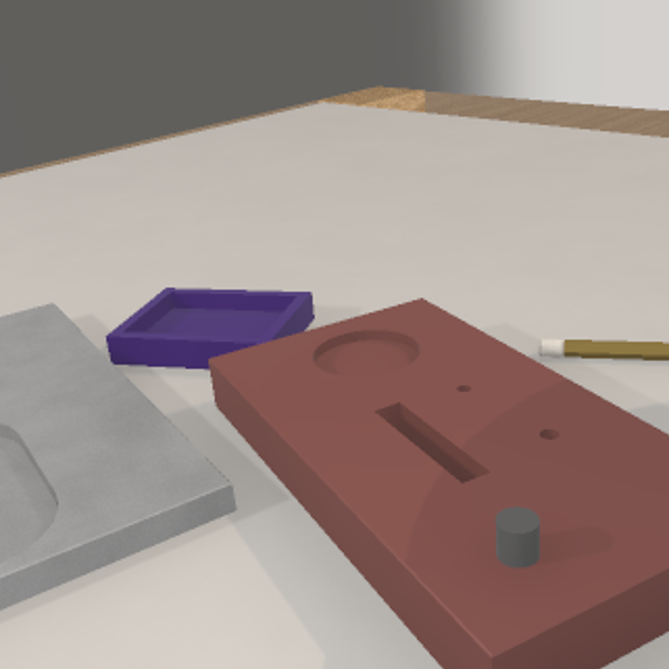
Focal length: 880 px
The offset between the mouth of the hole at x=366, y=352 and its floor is 0.4 centimeters.
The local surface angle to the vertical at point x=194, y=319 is 89°.
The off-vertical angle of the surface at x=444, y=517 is 90°.
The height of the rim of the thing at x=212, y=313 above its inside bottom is 0.8 centimeters.
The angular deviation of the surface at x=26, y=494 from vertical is 90°.
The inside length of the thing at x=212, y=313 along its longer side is 6.3 centimeters.
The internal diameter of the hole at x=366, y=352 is 4.0 centimeters.
